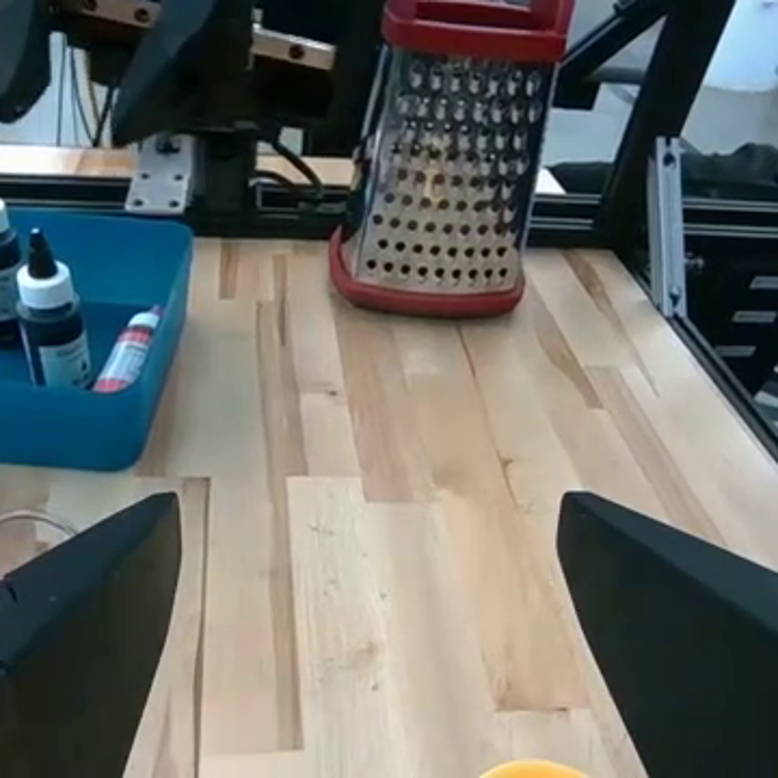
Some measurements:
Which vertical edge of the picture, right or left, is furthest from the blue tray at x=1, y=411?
right
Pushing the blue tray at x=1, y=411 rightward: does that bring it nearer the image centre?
yes
